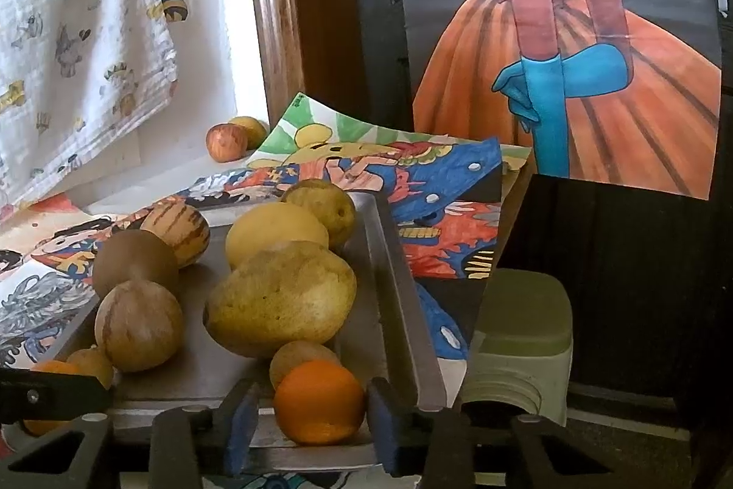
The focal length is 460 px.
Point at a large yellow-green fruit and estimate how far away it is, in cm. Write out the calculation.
Location: (294, 291)
Edge pixels: (204, 321), (355, 278)
Apparent size = sqrt((355 - 204)^2 + (321 - 278)^2) = 157 px
Real size ≈ 7.2 cm
Depth = focal length * real size / apparent size = 460 * 7.2 / 157 = 21.1 cm
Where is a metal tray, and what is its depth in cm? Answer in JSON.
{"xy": [383, 338], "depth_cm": 22.5}
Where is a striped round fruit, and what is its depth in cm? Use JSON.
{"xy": [179, 225], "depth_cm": 31.2}
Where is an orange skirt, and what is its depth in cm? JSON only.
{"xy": [649, 134], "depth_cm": 59.9}
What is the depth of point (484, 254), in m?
0.293
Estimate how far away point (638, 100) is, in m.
0.584
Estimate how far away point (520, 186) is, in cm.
46.1
